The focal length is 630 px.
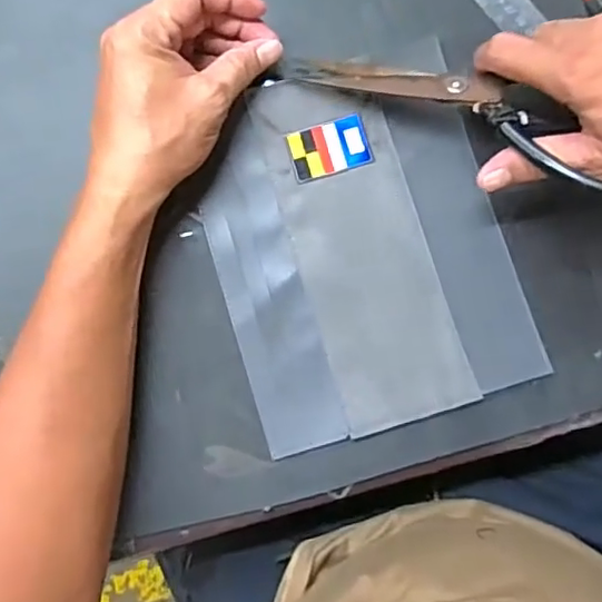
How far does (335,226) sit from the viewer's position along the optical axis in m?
0.388

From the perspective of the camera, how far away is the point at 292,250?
15.25 inches

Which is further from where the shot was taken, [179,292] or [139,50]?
[179,292]

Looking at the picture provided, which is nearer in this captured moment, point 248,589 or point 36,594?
point 36,594

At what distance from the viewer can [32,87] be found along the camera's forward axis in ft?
1.222

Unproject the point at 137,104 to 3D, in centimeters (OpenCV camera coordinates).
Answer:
(-8.5, -10.3, 30.7)

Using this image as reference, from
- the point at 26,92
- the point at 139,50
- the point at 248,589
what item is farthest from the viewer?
the point at 248,589

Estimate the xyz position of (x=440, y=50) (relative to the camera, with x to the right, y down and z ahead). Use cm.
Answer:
(8.8, -16.1, 38.9)

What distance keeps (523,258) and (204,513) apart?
9.80 inches

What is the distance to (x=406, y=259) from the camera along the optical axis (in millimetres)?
395

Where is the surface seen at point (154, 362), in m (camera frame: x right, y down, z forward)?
(-0.092, 0.035, 0.387)

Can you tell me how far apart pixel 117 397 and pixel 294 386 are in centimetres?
10.7

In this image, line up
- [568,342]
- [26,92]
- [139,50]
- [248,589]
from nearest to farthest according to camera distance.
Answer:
1. [139,50]
2. [26,92]
3. [568,342]
4. [248,589]

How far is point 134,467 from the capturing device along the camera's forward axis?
39.2 centimetres

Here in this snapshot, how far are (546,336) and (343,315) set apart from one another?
0.125 metres

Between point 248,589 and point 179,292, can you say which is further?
point 248,589

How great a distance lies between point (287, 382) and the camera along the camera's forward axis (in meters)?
0.392

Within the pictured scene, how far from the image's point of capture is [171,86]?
312 millimetres

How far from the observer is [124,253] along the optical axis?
12.79 inches

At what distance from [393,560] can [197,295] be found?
199mm

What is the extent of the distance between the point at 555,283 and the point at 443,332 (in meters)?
0.078

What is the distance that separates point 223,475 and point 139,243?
0.505ft

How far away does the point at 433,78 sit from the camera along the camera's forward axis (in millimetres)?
361
